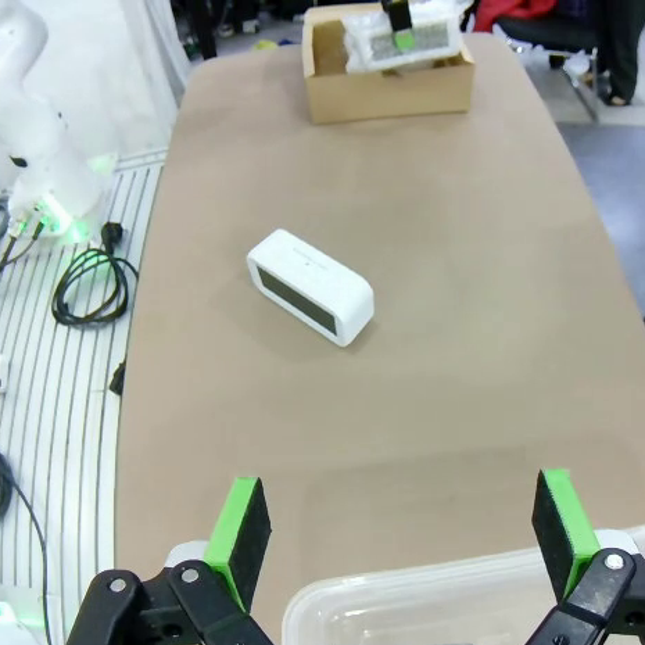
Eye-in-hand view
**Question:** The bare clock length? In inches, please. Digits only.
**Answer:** 5.5

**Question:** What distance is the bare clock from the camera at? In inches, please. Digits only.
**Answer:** 19.0

